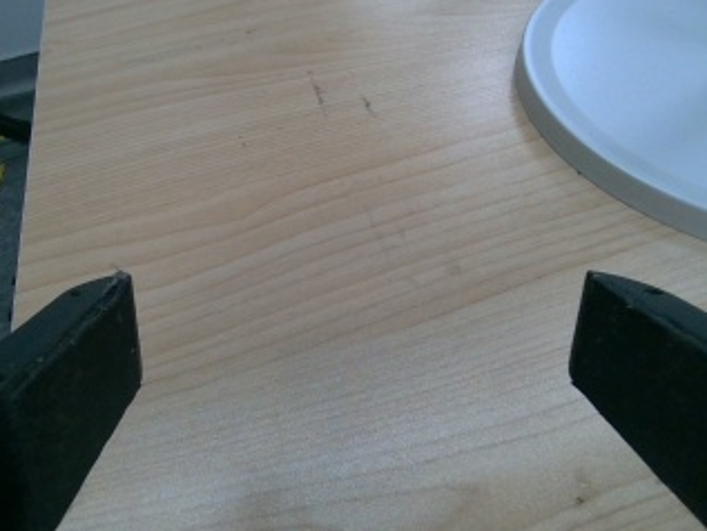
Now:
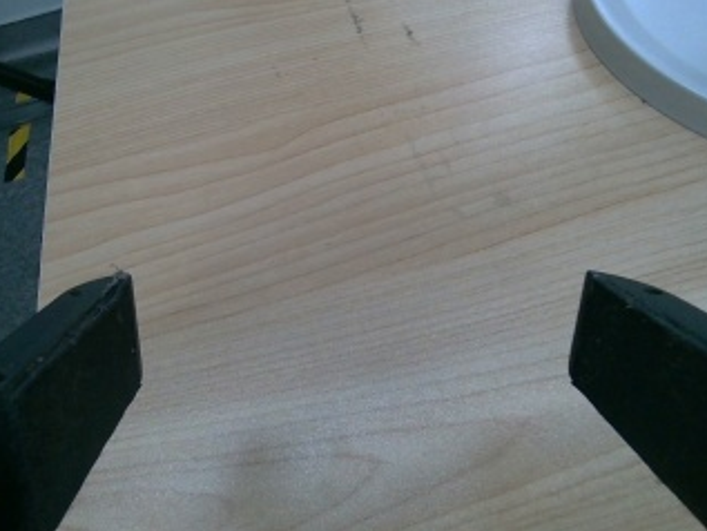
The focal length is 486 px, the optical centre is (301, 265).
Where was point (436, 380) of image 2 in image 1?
[392, 448]
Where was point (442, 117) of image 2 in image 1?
[397, 187]
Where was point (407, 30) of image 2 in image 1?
[365, 101]
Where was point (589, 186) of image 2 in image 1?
[532, 255]
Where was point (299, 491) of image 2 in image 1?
out of view
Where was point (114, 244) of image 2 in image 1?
hidden
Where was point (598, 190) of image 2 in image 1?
[540, 259]
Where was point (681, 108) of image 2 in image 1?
[610, 181]
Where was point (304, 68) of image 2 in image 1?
[268, 138]
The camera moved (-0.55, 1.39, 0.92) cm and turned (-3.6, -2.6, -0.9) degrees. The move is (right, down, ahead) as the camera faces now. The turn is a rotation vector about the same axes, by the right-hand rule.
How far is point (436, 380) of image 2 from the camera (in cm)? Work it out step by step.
Match in image 1: (392, 448)
Lens distortion: small
Corrected for the turn = (392, 448) rotated by (3.6, 2.6, 0.9) degrees = (410, 417)
Disparity in y = 417 − 380 = 37 px
Pixels from centre = 417 − 265 = 152 px
Depth = (focal length × move down − pixels from centre × move ahead) ÷ disparity = (486 × 1.39 − 152 × 0.92) ÷ 37 = (675.54 − 139.84) ÷ 37 = 535.7 ÷ 37 = 14.5 cm
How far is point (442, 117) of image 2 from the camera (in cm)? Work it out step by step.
Match in image 1: (397, 187)
Lens distortion: small
Corrected for the turn = (397, 187) rotated by (3.6, 2.6, 0.9) degrees = (423, 156)
Disparity in y = 156 − 117 = 39 px
Pixels from centre = 156 − 265 = -109 px
Depth = (focal length × move down − pixels from centre × move ahead) ÷ disparity = (486 × 1.39 − (-109) × 0.92) ÷ 39 = (675.54 − (-100.28)) ÷ 39 = 775.82 ÷ 39 = 19.9 cm
